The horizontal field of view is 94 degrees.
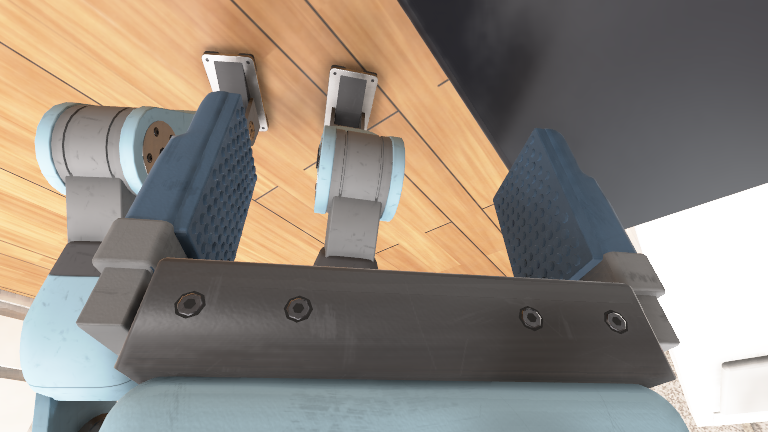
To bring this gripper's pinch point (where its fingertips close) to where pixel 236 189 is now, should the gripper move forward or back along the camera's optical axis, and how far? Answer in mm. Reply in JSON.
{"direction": "back", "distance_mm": 20}

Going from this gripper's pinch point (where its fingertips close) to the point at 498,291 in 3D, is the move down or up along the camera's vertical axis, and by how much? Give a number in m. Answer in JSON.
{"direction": "down", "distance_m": 0.037}

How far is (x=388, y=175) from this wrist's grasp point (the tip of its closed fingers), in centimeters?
36.0

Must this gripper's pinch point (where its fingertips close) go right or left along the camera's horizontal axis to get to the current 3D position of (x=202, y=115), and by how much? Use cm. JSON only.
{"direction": "left", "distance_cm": 5.1}

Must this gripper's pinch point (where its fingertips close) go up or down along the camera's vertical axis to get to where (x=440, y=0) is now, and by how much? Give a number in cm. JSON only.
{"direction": "up", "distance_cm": 4.7}

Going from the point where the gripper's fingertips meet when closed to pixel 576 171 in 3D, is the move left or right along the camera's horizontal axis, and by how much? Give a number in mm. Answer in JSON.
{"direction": "right", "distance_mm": 57}

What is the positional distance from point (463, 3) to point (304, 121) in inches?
39.16

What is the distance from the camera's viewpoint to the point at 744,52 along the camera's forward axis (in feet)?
0.428

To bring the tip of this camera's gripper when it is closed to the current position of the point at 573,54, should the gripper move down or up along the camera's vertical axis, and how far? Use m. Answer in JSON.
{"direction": "up", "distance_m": 0.036}

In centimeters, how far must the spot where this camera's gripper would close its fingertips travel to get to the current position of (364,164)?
35.7

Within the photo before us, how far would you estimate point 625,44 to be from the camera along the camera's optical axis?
0.417ft

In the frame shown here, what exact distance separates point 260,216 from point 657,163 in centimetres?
137.5

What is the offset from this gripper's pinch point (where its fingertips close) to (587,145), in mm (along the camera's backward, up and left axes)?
(-35, 10, -92)

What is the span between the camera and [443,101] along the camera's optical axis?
1.008m

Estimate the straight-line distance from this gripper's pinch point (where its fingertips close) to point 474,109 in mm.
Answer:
46

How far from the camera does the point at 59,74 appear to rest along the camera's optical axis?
0.924m

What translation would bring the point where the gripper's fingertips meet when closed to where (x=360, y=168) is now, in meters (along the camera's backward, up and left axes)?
(-0.351, 0.042, 0.033)

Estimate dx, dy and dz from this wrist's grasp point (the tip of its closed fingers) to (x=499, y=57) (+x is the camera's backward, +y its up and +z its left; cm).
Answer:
(-0.1, 3.5, -4.1)

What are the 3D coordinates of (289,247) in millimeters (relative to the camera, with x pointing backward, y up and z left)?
(-1579, -139, 417)

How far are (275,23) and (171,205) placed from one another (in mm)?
902
